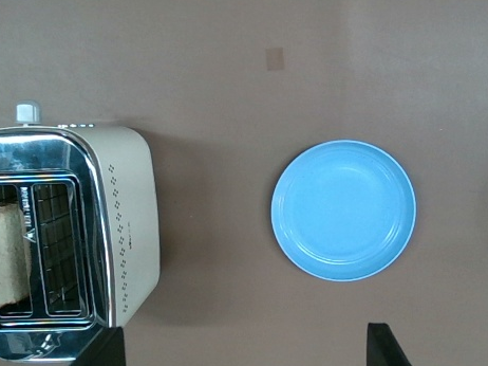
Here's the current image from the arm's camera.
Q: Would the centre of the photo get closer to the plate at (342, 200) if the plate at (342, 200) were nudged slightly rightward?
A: no
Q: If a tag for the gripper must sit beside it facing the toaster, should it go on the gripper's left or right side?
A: left
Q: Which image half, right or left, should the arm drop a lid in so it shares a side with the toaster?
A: left
